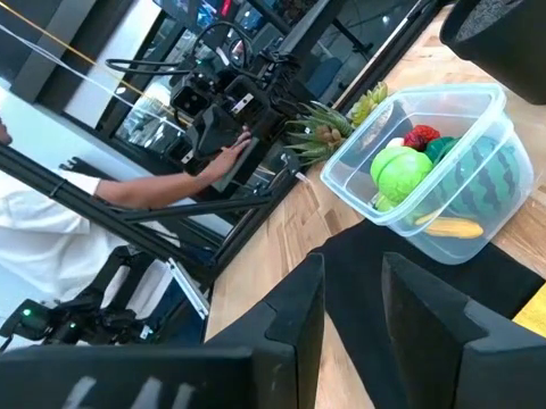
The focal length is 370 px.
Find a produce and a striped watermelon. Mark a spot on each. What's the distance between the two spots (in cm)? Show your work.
Produce: at (402, 165), depth ~ 29.4 cm
Striped watermelon: at (482, 202), depth ~ 25.0 cm
Offset in the image plane ~ 5.5 cm
Depth offset = 29.4 - 25.0 = 4.4 cm
Straight-line distance = sqrt(offset in the image plane**2 + depth offset**2) = sqrt(5.5**2 + 4.4**2) = 7.0 cm
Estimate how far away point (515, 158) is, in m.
0.244
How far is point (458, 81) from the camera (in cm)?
46.7
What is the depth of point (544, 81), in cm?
29.5
